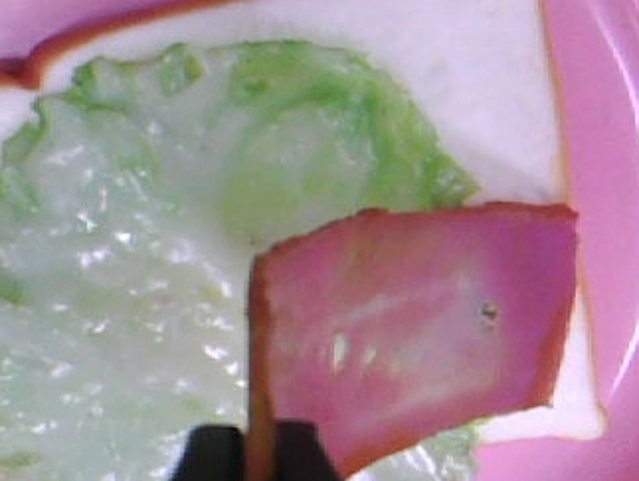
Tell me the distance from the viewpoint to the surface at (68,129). Roughly 17.5 cm from the viewpoint.
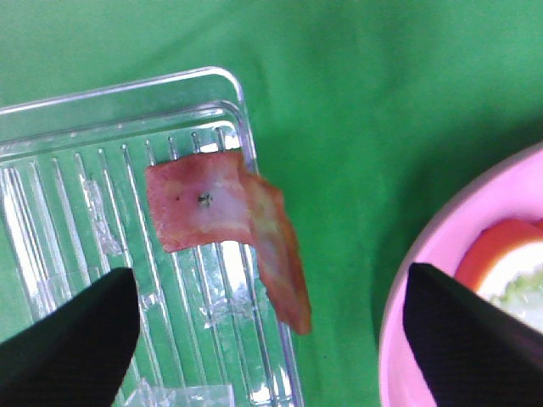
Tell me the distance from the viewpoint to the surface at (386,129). Roughly 18.9 cm from the viewpoint.
